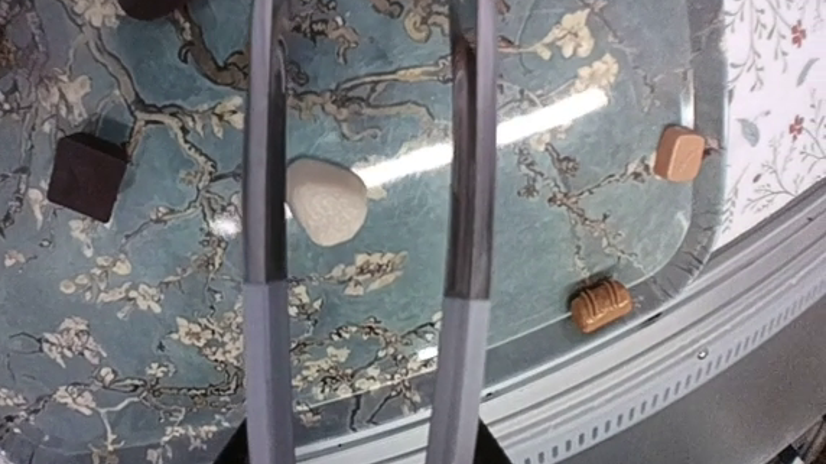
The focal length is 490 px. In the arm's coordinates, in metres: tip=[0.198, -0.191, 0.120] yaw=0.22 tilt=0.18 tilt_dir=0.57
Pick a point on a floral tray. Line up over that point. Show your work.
Floral tray: pixel (33, 315)
Spot straight below the gripper: (320, 224)
Offset right in the image ≈ -0.142 m
Offset up in the image ≈ -0.052 m
Image right, in the arm's axes = (cos(yaw), sin(yaw)) = (cos(0.22), sin(0.22)) = (0.976, 0.218)
Image up, in the arm's axes = (-sin(yaw), cos(yaw)) = (-0.218, 0.976)
Move = offset right × image right + offset up × image up = -0.142 × (0.976, 0.218) + (-0.052) × (-0.218, 0.976) = (-0.127, -0.082) m
Target = tip + move = (0.198, -0.191) + (-0.127, -0.082) = (0.071, -0.273) m
Distance to move = √((-0.127)² + (-0.082)²) = 0.151 m
Already lined up (within 0.02 m)? 0.151 ≥ 0.02, so no
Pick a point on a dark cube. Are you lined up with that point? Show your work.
Dark cube: pixel (87, 177)
Spot straight below the gripper: (320, 224)
Offset right in the image ≈ -0.084 m
Offset up in the image ≈ 0.024 m
Image right, in the arm's axes = (cos(yaw), sin(yaw)) = (cos(0.22), sin(0.22)) = (0.976, 0.218)
Image up, in the arm's axes = (-sin(yaw), cos(yaw)) = (-0.218, 0.976)
Move = offset right × image right + offset up × image up = -0.084 × (0.976, 0.218) + 0.024 × (-0.218, 0.976) = (-0.087, 0.005) m
Target = tip + move = (0.198, -0.191) + (-0.087, 0.005) = (0.111, -0.186) m
Distance to move = √((-0.087)² + 0.005²) = 0.087 m
Lined up (within 0.02 m)? 0.087 ≥ 0.02, so no
